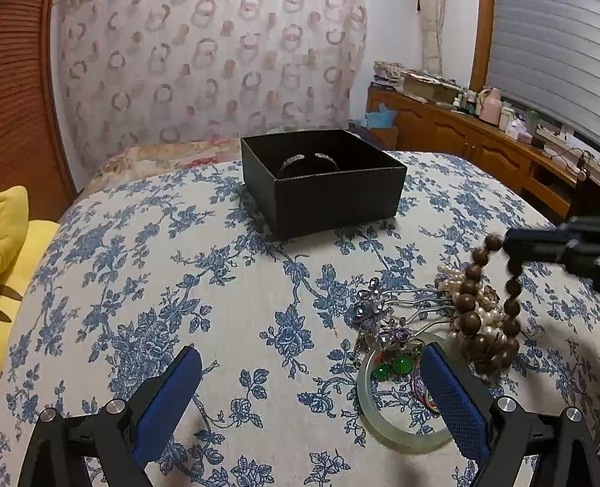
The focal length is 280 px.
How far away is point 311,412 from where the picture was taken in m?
0.12

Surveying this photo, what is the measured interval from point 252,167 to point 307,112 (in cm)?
202.6

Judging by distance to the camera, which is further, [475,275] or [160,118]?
[160,118]

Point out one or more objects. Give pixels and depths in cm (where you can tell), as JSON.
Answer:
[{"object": "black box", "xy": [339, 197], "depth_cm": 22.9}, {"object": "bed", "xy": [239, 323], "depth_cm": 16.7}, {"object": "brown bead strand", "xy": [470, 305]}]

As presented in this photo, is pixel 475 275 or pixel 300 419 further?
pixel 475 275

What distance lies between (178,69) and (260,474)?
213.2cm

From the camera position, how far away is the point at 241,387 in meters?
0.13

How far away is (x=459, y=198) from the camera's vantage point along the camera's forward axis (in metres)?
0.32

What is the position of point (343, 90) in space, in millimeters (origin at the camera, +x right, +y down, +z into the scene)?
(337, -1243, 1976)

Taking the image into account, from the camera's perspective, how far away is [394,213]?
0.27 meters

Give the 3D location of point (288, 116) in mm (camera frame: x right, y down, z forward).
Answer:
(-100, -1001, 2013)

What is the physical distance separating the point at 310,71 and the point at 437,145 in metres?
1.09

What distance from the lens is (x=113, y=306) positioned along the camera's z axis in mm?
171

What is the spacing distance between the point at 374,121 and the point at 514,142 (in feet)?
3.30

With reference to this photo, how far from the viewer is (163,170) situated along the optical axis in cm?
107.2

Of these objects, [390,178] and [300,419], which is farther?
[390,178]

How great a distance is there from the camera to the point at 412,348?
14.4 centimetres

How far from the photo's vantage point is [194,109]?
1.75 meters
